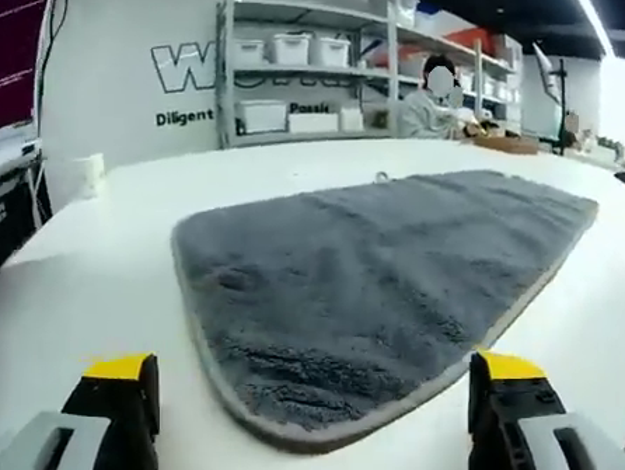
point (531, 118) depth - 4.218 m
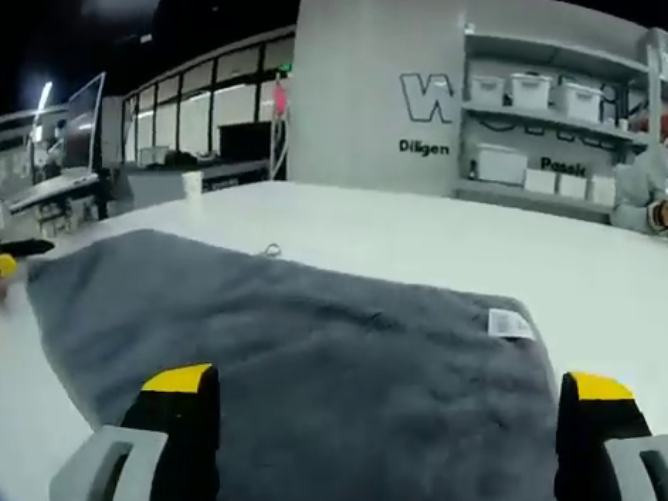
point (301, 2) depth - 2.338 m
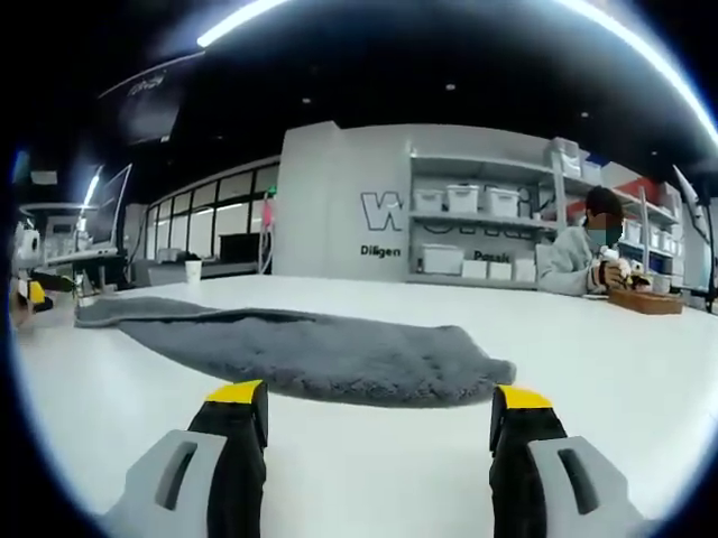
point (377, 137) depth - 2.584 m
